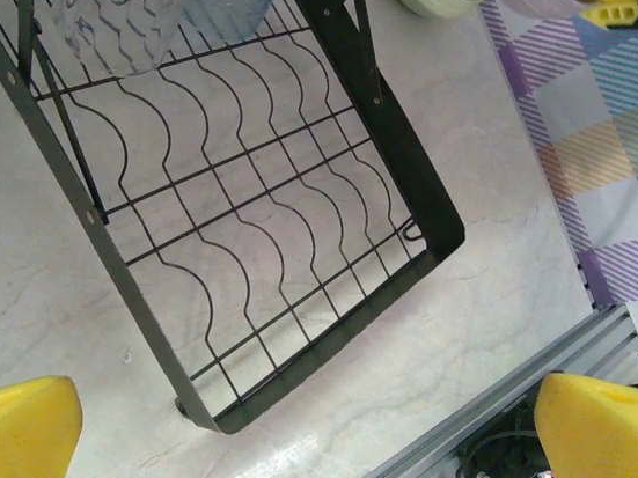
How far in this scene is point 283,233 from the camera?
401 mm

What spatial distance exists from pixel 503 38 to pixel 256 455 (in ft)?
2.353

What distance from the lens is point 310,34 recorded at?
0.450 m

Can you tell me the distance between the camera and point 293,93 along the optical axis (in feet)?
1.452

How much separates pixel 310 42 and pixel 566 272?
45.8 cm

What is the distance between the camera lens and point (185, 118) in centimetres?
37.6

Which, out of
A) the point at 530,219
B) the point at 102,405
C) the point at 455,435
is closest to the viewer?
the point at 102,405

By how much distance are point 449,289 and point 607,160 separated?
0.363 m

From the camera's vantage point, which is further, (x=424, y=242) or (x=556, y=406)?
(x=424, y=242)

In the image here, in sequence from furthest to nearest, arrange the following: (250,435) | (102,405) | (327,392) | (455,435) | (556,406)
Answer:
1. (455,435)
2. (327,392)
3. (250,435)
4. (102,405)
5. (556,406)

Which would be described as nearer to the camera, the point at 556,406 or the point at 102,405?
the point at 556,406

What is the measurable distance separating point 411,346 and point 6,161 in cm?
37.4

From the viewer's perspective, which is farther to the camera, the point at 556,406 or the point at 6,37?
the point at 6,37

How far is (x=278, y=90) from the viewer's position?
0.434m

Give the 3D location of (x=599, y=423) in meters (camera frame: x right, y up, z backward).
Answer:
(0.047, -0.031, -0.077)

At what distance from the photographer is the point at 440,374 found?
0.462 meters

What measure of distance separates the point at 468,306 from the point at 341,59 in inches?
11.60

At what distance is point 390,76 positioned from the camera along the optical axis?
52.7 centimetres

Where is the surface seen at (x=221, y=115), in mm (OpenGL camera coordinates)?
(-86, 109, -395)

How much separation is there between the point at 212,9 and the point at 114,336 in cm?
26.7

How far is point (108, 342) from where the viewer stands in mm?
307

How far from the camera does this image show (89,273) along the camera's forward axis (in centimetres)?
31.2

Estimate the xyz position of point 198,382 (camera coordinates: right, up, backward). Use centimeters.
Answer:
(-8.8, -10.5, -33.3)
